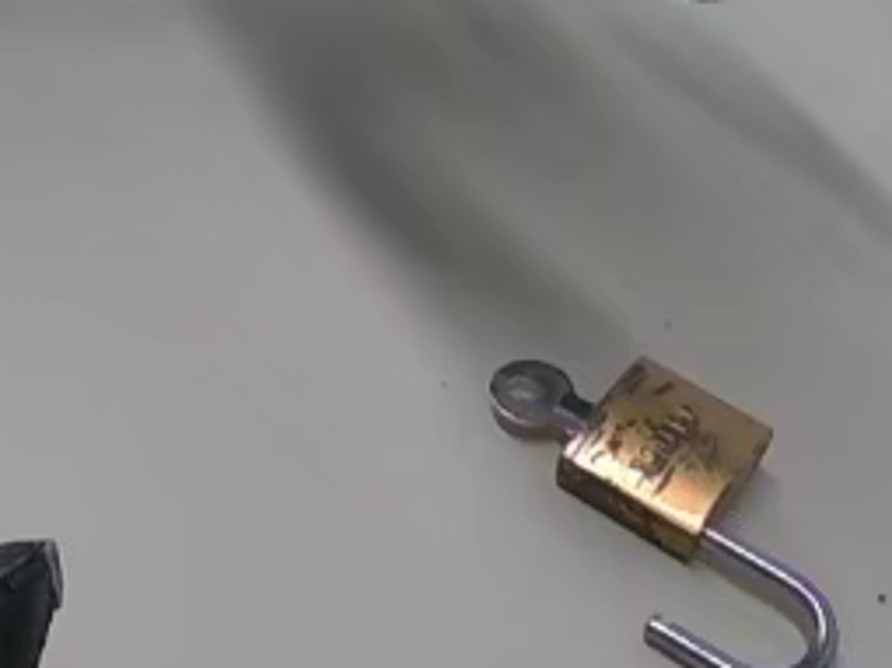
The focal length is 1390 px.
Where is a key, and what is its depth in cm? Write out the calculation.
Position in the image: (533, 396)
Opposite edges: (491, 400), (585, 400)
Apparent size = 585 - 491 = 94 px
Real size ~ 1.5 cm
Distance = focal length * real size / apparent size = 1390 * 1.5 / 94 = 22.2 cm
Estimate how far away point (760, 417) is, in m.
0.215
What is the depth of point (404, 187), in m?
0.239
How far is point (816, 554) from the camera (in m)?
0.200
